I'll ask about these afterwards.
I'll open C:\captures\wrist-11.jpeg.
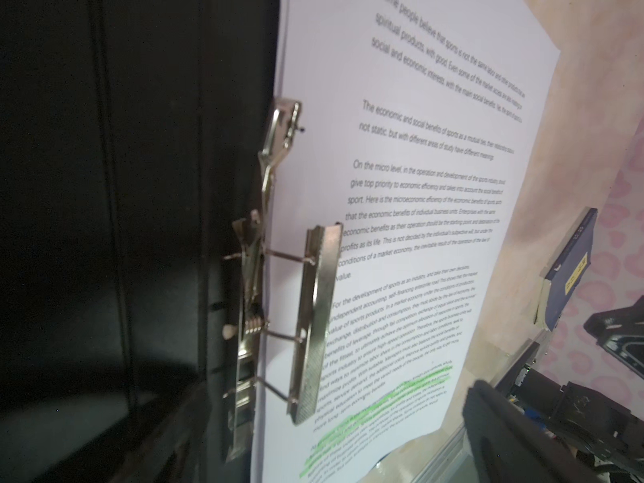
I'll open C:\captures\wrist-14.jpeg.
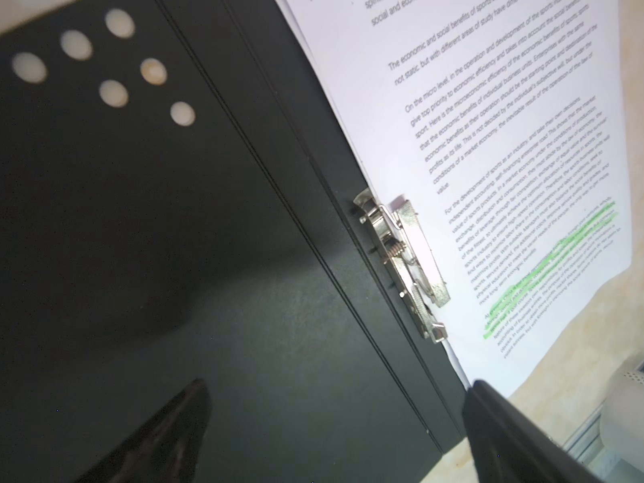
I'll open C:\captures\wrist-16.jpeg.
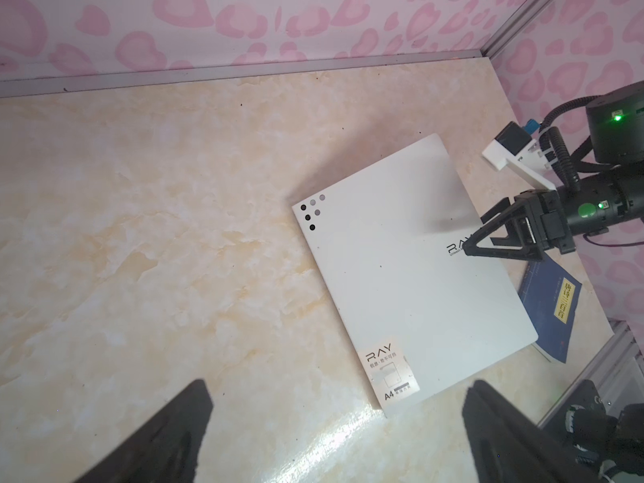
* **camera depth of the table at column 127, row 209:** 0.34 m
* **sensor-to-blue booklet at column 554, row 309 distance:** 0.53 m
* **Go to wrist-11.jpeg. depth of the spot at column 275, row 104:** 0.08 m
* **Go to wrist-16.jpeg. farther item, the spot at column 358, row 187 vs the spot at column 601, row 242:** the spot at column 601, row 242
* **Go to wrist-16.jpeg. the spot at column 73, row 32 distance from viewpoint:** 0.33 m
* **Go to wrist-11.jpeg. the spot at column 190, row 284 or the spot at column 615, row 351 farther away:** the spot at column 615, row 351
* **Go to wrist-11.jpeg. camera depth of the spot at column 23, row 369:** 0.07 m
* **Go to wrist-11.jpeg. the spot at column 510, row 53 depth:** 0.14 m
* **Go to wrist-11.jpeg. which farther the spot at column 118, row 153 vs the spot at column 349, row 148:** the spot at column 349, row 148
